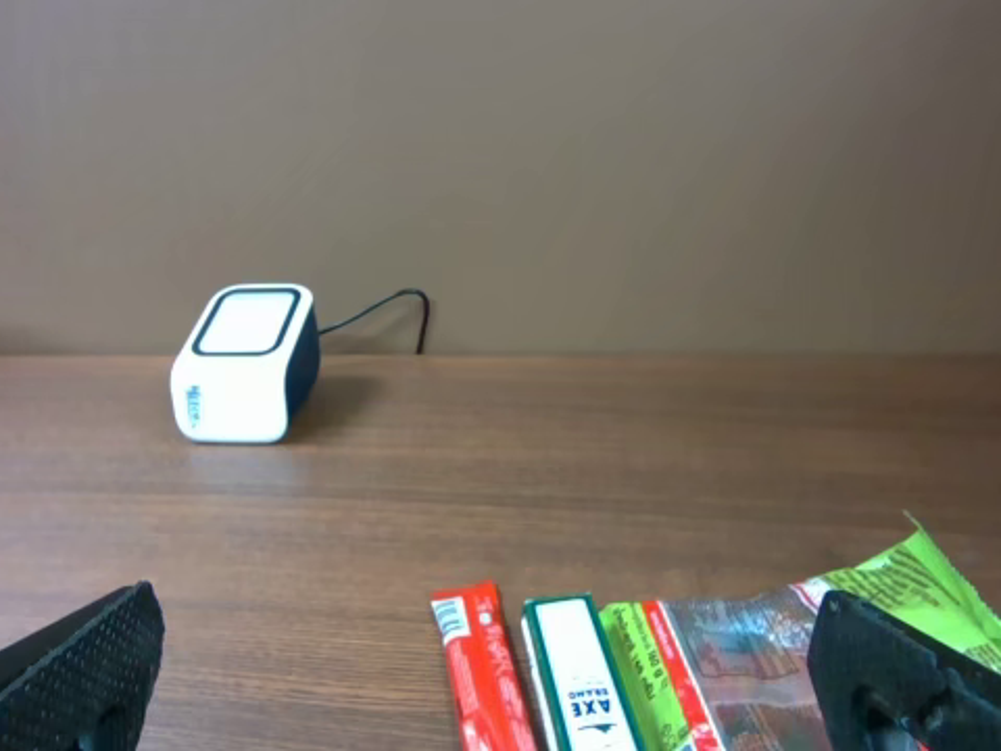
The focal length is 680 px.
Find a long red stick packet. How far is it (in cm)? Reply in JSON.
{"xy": [466, 608], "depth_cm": 34.0}
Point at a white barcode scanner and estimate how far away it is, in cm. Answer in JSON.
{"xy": [249, 361], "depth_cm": 49.4}
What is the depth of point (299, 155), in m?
0.578
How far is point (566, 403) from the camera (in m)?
0.543
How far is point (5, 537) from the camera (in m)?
0.417
